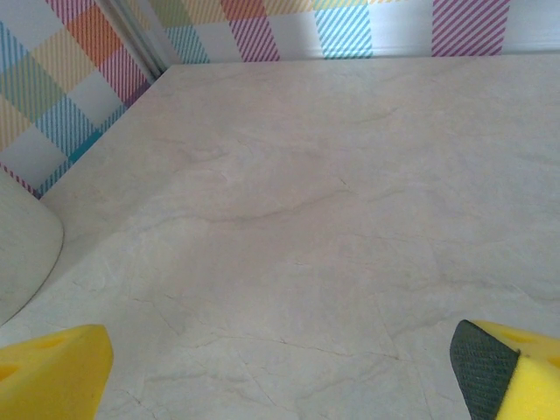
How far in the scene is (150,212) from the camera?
0.482m

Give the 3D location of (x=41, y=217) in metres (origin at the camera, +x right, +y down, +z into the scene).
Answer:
(-0.331, 0.009, 0.482)

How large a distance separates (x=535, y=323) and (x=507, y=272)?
44 millimetres

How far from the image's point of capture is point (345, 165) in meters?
0.419

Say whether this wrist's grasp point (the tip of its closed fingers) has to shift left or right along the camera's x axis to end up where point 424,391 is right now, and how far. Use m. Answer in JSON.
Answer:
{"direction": "right", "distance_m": 0.110}

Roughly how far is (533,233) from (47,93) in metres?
0.776

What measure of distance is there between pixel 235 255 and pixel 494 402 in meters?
0.326

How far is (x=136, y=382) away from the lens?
1.085ft

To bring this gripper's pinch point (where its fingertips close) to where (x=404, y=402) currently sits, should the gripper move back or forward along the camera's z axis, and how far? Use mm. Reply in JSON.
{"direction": "forward", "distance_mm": 161}

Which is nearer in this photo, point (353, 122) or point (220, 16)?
point (353, 122)

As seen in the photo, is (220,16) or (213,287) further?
(220,16)

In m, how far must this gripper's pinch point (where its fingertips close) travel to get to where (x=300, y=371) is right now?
0.223

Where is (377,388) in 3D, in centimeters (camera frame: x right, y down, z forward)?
(7.9, 13.8, 26.5)

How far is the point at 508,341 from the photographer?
0.249ft

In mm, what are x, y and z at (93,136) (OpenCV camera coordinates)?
(-389, -160, 727)

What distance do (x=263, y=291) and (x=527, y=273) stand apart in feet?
0.761

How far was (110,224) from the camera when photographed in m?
0.493

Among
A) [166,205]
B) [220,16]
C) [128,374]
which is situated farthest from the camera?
[220,16]

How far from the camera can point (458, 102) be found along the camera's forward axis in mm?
424

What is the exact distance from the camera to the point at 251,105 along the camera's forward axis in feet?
1.862

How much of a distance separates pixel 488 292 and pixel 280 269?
188 millimetres

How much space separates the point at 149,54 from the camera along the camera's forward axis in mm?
780

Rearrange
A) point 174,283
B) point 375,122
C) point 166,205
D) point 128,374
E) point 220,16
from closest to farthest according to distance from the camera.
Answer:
point 128,374, point 174,283, point 375,122, point 166,205, point 220,16

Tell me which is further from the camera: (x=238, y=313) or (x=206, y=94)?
(x=206, y=94)

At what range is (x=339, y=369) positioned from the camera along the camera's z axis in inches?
11.11

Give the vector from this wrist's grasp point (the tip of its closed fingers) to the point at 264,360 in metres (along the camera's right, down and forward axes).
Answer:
(-0.011, 0.098, 0.213)

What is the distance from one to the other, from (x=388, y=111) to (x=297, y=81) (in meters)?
0.179
